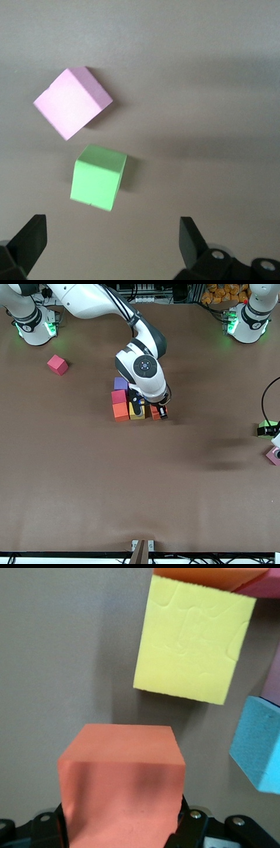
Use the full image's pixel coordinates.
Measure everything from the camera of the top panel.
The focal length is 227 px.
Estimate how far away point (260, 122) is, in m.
0.290
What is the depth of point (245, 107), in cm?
28.7
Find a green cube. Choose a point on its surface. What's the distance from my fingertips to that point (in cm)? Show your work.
Where the fingertips would meet: pixel (113, 228), depth ≈ 16.4 cm
Green cube: pixel (97, 176), depth ≈ 28.9 cm
Ahead = object depth - fingertip depth = 28.9 - 16.4 = 12.5 cm
Right of the fingertips ≈ -2.9 cm
Down from the fingertips ≈ -1.9 cm
Total distance = sqrt(ahead^2 + right^2 + down^2) = sqrt(12.5^2 + (-2.9)^2 + (-1.9)^2) = 13.0 cm
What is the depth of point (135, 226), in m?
0.381
